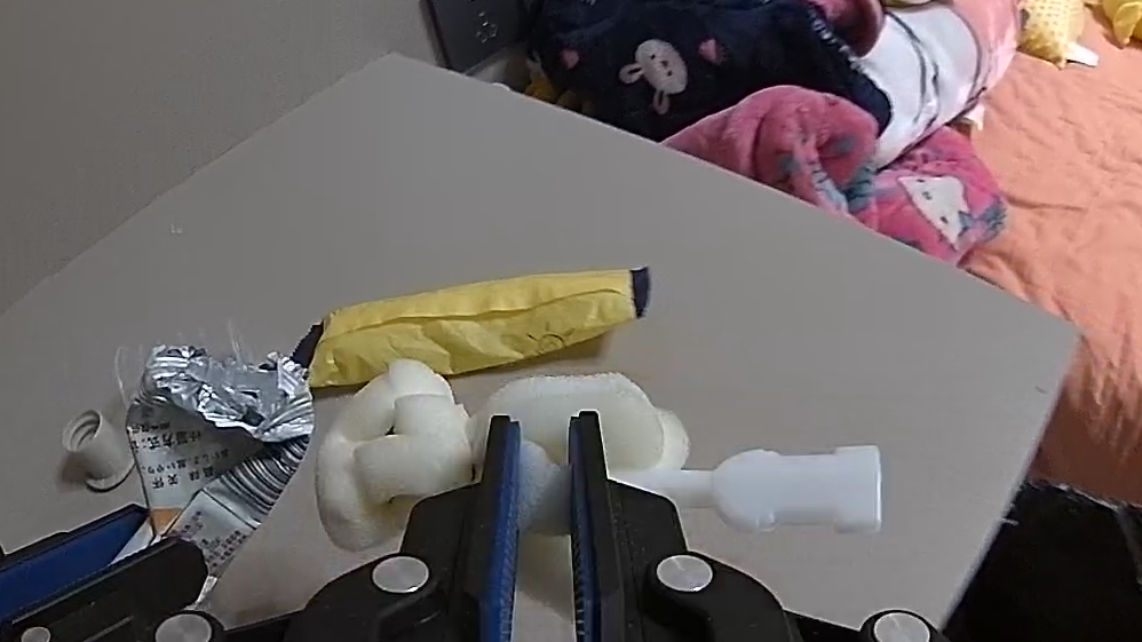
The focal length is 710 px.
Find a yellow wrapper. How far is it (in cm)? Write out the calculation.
Location: (501, 322)
Endpoints: (313, 356), (647, 296)
Size in pixels = sqrt((647 - 313)^2 + (356 - 296)^2) = 339 px
Actual size: about 13.5 cm
Depth = focal length * actual size / size in pixels = 710 * 13.5 / 339 = 28.3 cm
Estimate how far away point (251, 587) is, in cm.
22.0
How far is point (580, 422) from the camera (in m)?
0.124
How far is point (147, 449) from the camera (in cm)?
13.6
